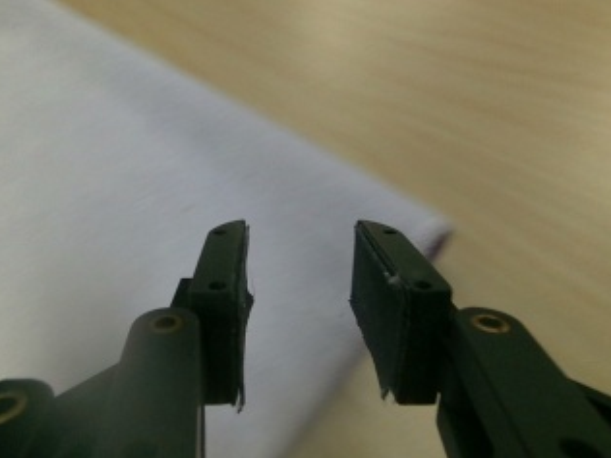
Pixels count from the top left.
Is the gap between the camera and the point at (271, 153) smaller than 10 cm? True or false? False
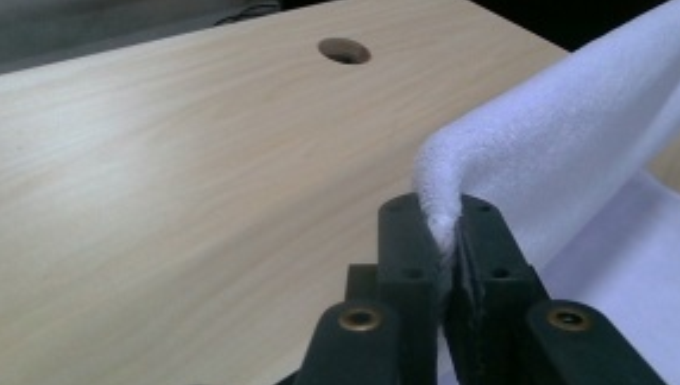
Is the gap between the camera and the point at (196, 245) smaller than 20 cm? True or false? False
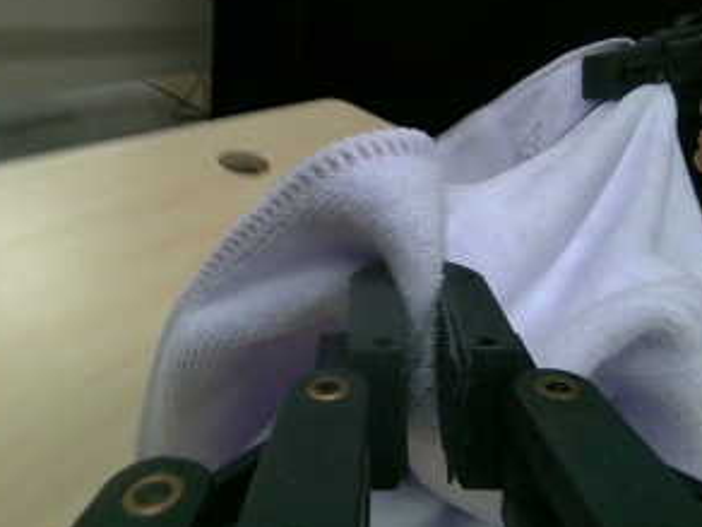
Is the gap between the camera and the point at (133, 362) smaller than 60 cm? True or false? True
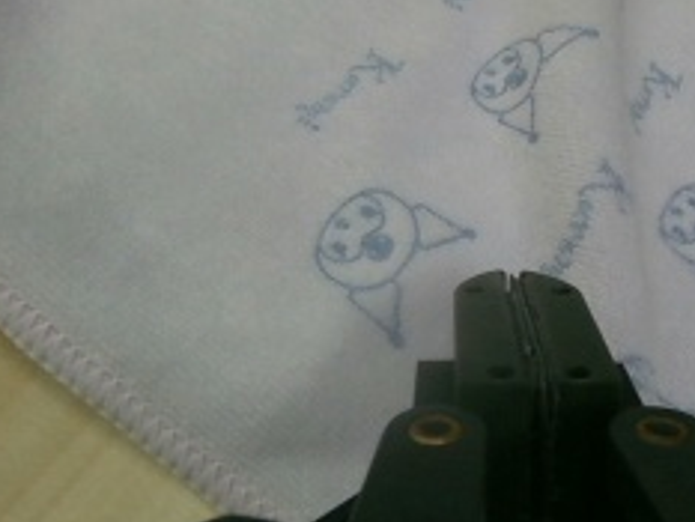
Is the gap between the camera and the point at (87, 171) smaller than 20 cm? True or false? True
